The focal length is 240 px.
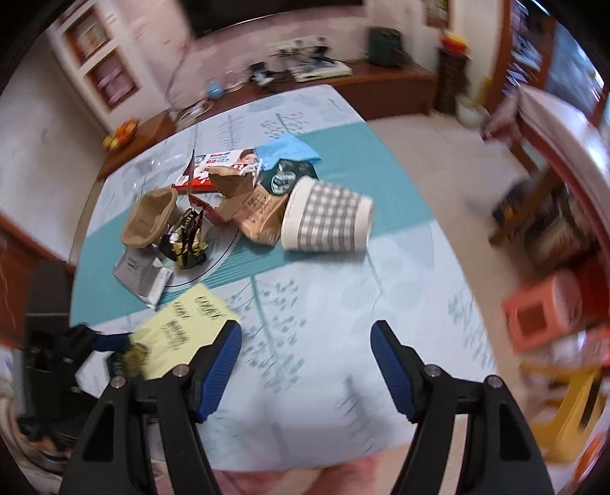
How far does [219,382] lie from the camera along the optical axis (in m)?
0.08

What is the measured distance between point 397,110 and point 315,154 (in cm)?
141.1

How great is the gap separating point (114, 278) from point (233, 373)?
0.896 feet

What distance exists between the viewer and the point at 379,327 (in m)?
0.10

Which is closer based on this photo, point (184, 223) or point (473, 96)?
point (184, 223)

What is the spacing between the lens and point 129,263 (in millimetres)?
270

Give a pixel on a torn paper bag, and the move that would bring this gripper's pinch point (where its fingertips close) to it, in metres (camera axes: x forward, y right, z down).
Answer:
(256,213), offset (0.121, -0.056, -0.090)

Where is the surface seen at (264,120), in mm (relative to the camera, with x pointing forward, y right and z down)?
(389, -80, -277)

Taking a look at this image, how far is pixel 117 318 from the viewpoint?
26.1 cm

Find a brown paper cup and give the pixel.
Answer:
(151, 219)

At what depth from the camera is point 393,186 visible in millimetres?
275

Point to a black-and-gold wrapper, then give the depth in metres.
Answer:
(187, 240), 0.234 metres

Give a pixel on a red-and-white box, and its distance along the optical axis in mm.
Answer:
(202, 181), 315 mm

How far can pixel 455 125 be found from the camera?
122.2 cm

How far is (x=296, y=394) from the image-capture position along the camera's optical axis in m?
0.20

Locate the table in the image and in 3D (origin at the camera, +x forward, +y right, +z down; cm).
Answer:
(381,305), at (21.7, 7.4, 4.2)

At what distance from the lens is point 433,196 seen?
1.01 m

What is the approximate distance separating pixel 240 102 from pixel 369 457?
4.751 ft

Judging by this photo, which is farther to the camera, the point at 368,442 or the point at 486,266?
the point at 486,266

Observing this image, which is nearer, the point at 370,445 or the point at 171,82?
the point at 370,445

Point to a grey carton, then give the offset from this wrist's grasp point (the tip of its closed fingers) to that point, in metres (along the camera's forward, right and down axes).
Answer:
(141, 276), offset (0.127, -0.221, -0.018)

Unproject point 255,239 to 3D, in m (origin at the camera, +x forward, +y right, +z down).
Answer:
(0.245, -0.054, -0.025)

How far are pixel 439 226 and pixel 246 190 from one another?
22.6 cm
